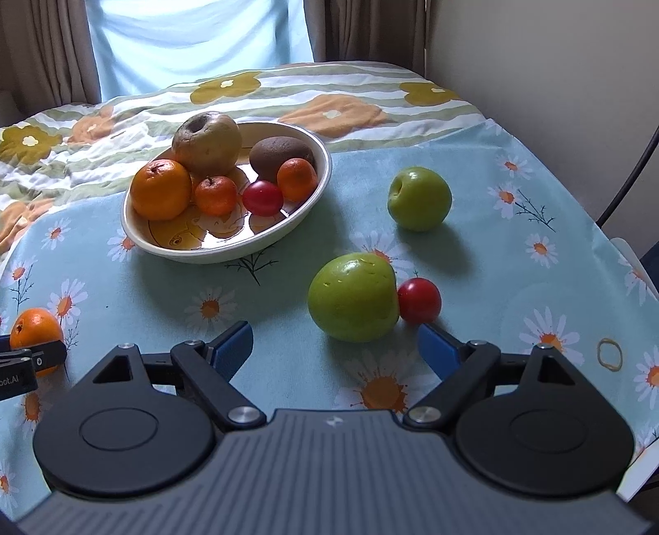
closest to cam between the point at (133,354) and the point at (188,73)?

the point at (133,354)

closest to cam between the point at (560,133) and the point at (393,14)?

the point at (560,133)

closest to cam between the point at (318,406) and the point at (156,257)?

the point at (318,406)

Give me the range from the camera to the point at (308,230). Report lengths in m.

0.254 meters

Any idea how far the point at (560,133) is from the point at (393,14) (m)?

0.951 meters

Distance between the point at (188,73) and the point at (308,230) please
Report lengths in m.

1.467 meters

